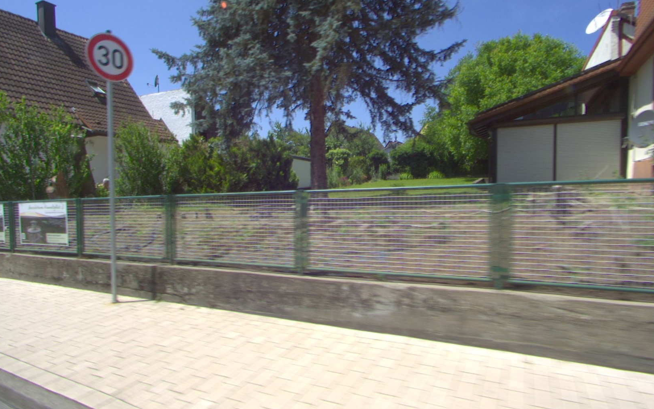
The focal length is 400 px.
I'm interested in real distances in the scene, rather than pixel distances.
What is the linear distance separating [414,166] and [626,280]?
107 feet

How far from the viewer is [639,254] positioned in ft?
11.9

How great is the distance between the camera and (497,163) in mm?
14944

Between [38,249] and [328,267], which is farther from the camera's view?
[38,249]

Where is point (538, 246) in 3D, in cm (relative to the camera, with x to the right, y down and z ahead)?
(214, 41, 407)

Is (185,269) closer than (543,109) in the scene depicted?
Yes

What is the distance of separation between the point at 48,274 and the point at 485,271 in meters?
6.72

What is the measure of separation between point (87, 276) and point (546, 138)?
14.5 meters

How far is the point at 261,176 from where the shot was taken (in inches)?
587

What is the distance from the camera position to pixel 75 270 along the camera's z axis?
20.1 feet

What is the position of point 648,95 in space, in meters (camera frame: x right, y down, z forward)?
(8.98, -2.94, 11.30)

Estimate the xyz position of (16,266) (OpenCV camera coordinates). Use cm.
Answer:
(-556, 108, 694)

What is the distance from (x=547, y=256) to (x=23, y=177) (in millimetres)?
11976

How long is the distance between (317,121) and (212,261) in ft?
28.0

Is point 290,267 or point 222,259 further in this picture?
point 222,259

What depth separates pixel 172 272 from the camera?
516 cm

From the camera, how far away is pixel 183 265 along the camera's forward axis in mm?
5213

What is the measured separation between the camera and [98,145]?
55.4ft

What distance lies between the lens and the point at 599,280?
3.44 m

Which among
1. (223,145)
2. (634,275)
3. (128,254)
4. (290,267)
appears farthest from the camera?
(223,145)

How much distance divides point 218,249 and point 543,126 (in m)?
13.0

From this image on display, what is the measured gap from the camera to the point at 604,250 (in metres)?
3.92

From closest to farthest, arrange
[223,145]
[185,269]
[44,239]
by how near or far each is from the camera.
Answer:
[185,269]
[44,239]
[223,145]
